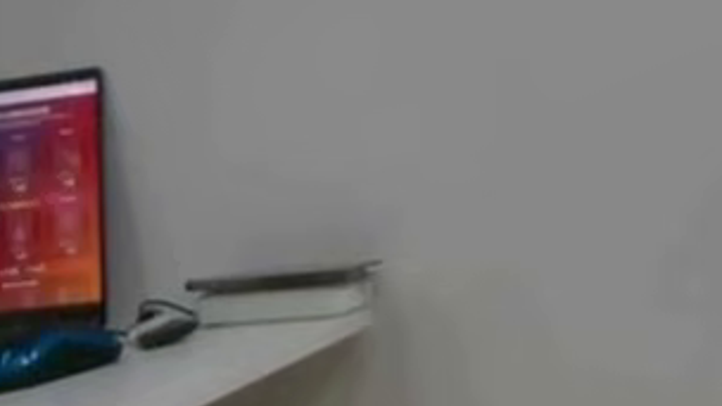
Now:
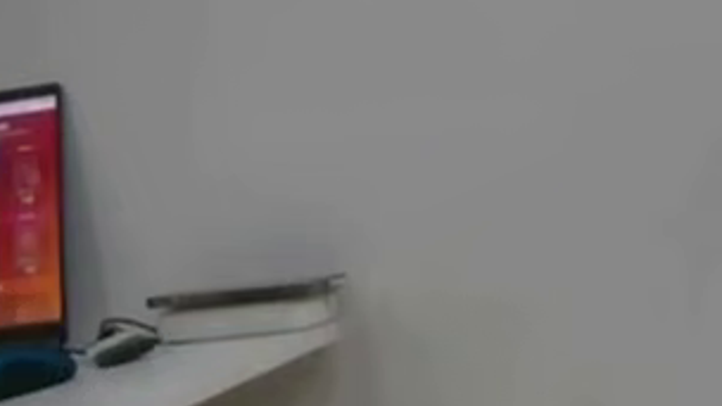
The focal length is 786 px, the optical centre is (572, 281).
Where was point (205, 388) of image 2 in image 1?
[248, 371]
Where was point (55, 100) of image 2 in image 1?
[95, 85]
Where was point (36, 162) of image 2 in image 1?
[77, 145]
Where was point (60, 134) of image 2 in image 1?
[100, 118]
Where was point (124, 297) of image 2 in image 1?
[163, 280]
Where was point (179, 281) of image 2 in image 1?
[217, 265]
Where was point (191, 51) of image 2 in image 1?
[229, 37]
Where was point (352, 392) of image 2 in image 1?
[384, 378]
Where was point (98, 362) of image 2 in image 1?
[141, 343]
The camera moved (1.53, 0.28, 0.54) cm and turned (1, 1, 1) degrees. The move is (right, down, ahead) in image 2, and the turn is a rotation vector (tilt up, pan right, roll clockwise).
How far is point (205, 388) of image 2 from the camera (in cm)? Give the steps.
In image 1: (248, 371)
Lens distortion: small
Corrected for the turn = (248, 371) rotated by (-1, -1, -1) degrees = (233, 391)
Shift in x = 233 - 205 = 28 px
Pixels from centre = 233 - 572 = -339 px
Depth = (focal length * move right - pixels from centre * move ahead) / shift = (786 * 1.53 - (-339) * 0.54) / 28 = (1202.58 - (-183.06)) / 28 = 1385.64 / 28 = 49.5 cm
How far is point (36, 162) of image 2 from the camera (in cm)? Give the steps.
In image 1: (77, 145)
Lens distortion: small
Corrected for the turn = (77, 145) rotated by (-1, -1, -1) degrees = (57, 166)
Shift in x = 57 - 36 = 21 px
Pixels from centre = 57 - 572 = -515 px
Depth = (focal length * move right - pixels from centre * move ahead) / shift = (786 * 1.53 - (-515) * 0.54) / 21 = (1202.58 - (-278.1)) / 21 = 1480.68 / 21 = 70.5 cm
